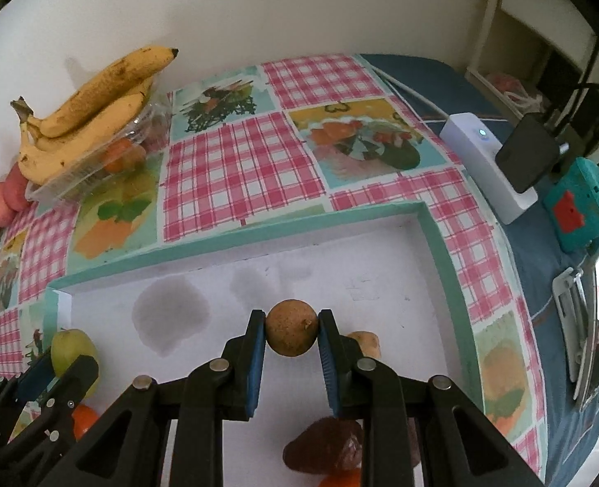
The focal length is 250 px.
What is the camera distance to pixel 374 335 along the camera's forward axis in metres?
0.127

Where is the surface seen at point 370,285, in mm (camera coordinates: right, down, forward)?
(45, 26, 154)

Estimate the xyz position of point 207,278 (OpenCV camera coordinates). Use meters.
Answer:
(-0.060, 0.023, 0.158)

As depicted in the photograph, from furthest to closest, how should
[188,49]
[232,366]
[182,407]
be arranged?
[188,49], [232,366], [182,407]

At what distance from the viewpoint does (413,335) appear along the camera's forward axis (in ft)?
0.461

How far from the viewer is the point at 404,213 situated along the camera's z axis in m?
0.152

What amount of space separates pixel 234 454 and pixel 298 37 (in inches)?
17.54

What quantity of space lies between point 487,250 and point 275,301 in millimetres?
169

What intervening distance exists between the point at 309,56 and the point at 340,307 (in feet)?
1.091

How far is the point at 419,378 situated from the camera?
0.130m

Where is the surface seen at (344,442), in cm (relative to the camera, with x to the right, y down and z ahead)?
(2.3, 9.6, 9.3)

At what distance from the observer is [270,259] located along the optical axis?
0.162 metres

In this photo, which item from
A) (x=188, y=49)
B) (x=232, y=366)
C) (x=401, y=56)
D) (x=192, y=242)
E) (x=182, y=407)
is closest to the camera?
(x=182, y=407)

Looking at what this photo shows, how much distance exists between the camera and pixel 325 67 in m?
0.271

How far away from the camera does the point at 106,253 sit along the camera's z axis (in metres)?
0.169

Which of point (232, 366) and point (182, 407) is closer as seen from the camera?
point (182, 407)

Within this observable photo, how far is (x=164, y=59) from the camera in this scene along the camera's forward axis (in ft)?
0.541

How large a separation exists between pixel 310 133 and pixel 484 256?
182 millimetres

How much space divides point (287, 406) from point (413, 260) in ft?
0.404

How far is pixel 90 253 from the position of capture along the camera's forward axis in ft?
0.558

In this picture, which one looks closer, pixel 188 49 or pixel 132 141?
pixel 132 141

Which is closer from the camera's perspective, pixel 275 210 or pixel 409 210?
pixel 409 210

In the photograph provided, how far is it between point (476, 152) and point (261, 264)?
0.215m
